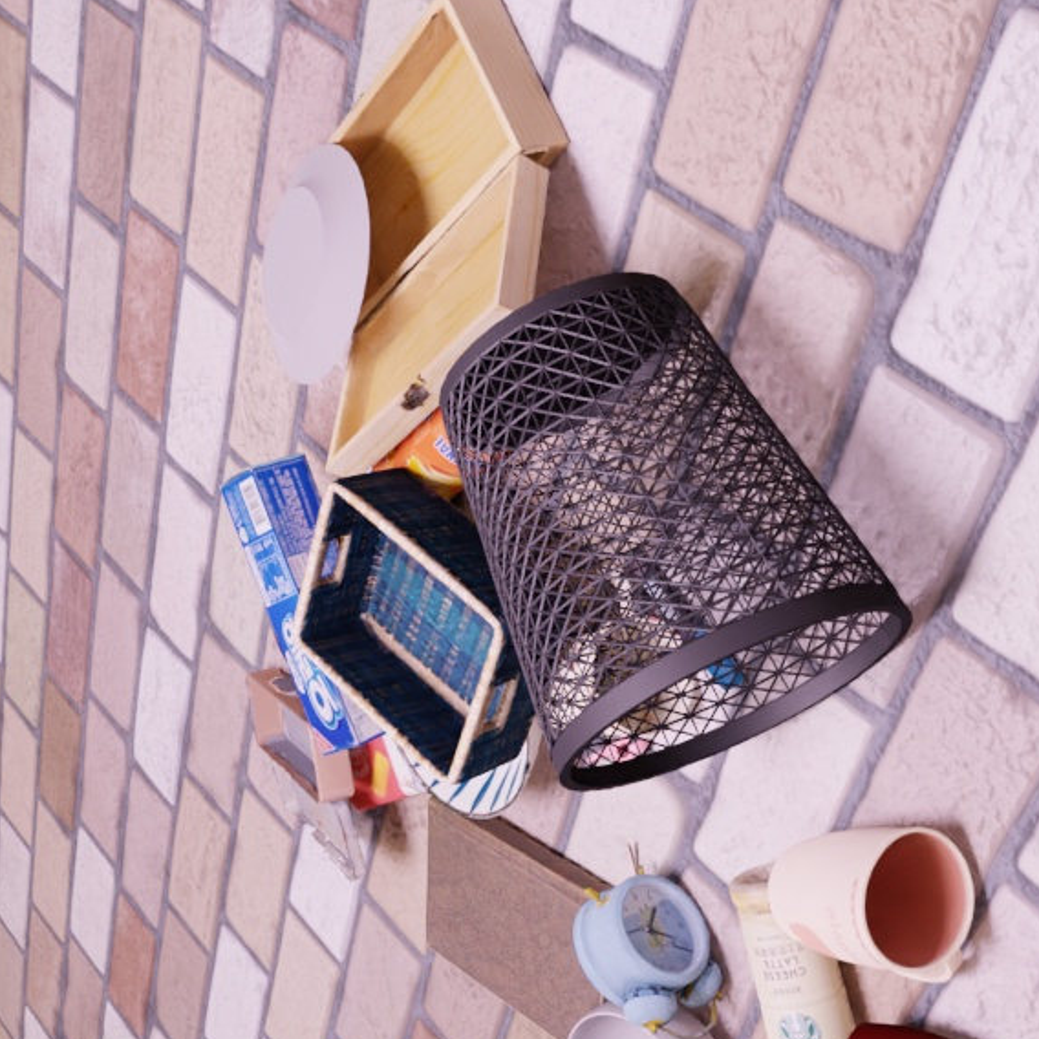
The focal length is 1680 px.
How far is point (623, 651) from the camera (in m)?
1.11
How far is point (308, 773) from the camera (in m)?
1.45
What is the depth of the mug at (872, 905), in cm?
100.6
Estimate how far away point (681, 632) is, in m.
1.10
